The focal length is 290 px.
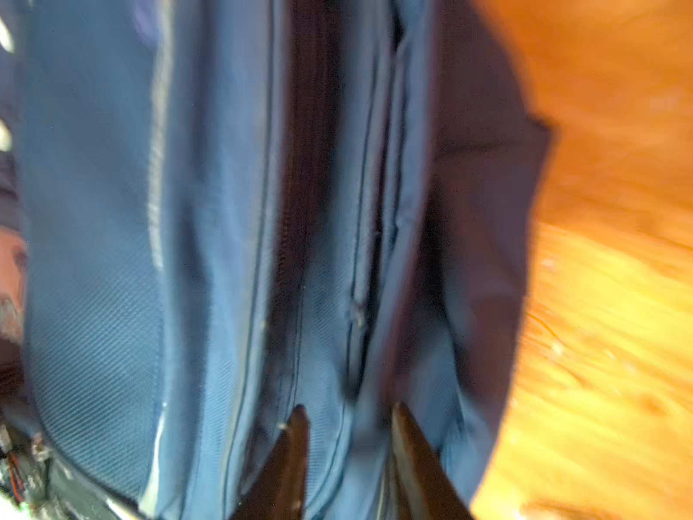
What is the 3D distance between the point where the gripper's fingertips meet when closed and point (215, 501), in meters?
0.10

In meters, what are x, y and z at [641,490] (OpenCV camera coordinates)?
(0.153, 0.111, 0.153)

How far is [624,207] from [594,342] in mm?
64

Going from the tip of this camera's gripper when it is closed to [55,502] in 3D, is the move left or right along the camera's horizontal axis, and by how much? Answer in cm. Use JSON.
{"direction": "left", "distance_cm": 38.4}

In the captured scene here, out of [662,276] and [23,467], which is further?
[23,467]

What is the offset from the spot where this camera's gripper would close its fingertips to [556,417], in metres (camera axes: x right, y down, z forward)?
(0.115, 0.033, 0.065)

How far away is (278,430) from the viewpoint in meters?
0.14

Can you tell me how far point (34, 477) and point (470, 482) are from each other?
0.57m

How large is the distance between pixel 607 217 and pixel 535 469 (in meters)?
0.14

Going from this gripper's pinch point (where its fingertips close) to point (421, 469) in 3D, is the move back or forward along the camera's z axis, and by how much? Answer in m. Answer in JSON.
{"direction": "back", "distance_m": 0.026}

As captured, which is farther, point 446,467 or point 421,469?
point 446,467

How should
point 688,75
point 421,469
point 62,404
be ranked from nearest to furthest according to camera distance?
1. point 421,469
2. point 688,75
3. point 62,404

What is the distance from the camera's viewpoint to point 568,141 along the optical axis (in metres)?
0.14

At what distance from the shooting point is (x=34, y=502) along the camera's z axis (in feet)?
1.35

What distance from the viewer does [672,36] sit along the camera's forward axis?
11.7 cm

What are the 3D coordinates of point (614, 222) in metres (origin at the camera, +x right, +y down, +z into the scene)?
(0.127, -0.017, 0.136)

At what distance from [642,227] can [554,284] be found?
4.3 centimetres

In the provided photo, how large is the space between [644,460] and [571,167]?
0.474ft

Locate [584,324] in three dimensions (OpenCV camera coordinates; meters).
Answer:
(0.122, 0.031, 0.148)

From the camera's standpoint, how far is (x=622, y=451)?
0.500 feet

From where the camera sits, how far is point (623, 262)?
138 mm

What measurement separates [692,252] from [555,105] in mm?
86

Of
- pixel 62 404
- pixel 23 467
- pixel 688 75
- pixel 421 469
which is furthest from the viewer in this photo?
pixel 23 467

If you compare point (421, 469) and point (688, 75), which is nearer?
point (421, 469)

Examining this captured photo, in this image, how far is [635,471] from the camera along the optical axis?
152 millimetres

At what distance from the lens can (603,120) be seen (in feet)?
0.43

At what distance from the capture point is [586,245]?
14.2 cm
